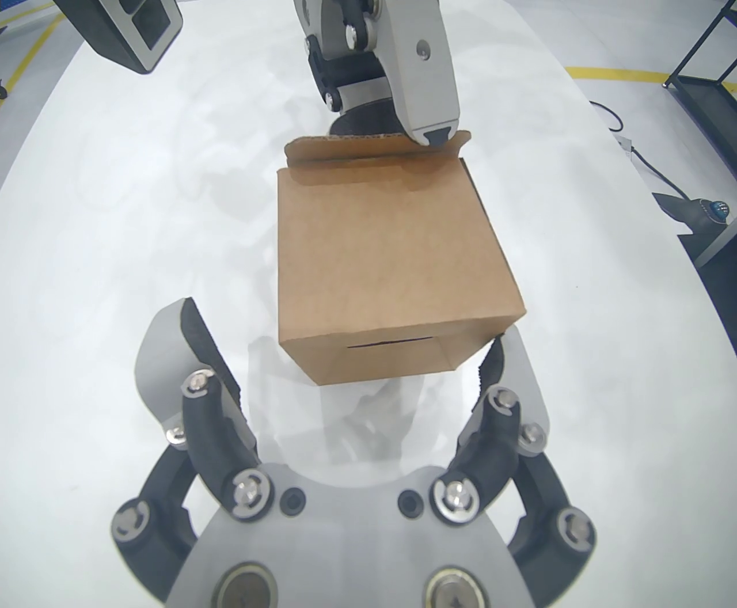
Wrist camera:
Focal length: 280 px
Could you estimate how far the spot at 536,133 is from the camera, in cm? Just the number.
25.3

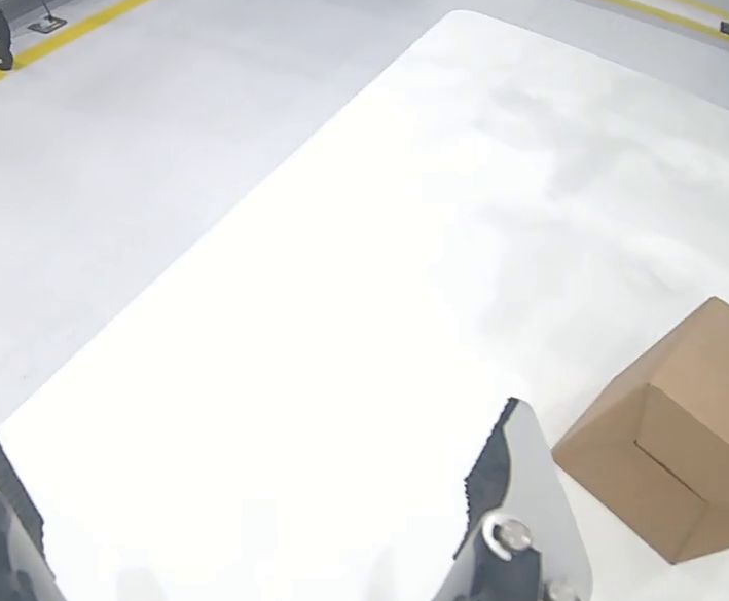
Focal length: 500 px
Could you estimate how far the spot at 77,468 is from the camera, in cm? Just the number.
21.6

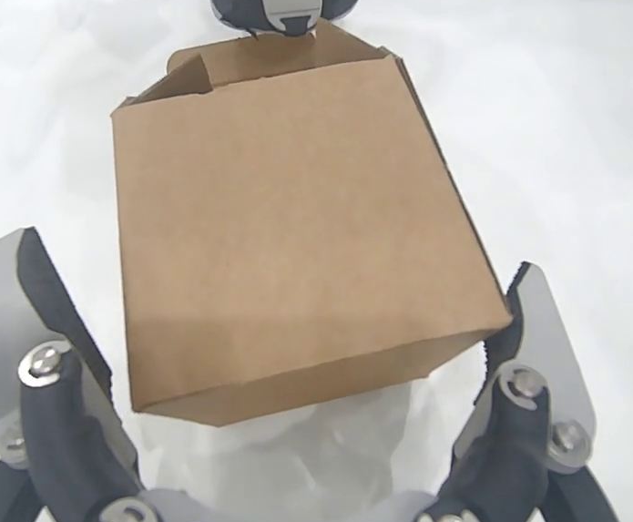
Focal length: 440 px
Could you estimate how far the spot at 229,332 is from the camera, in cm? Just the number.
9.1

